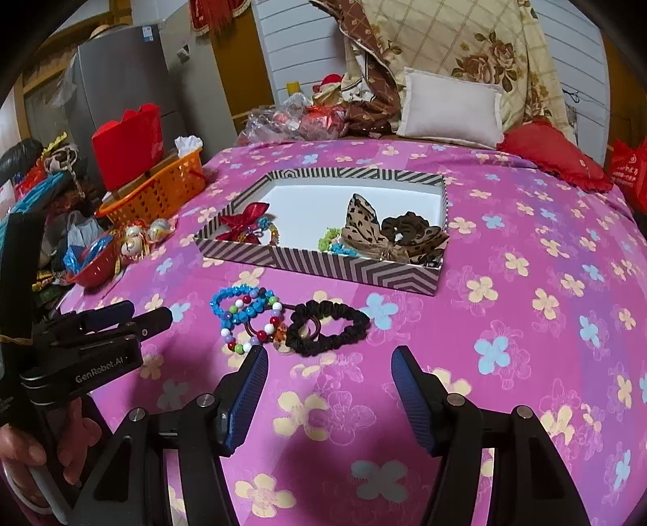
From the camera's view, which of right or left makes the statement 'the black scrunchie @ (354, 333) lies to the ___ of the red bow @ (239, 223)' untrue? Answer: left
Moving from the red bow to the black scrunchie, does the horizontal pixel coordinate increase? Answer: yes
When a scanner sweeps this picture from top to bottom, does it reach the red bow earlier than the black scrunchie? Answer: yes
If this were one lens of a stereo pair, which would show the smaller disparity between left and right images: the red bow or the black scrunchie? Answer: the red bow
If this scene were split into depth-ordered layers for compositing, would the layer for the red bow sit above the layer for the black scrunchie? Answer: no
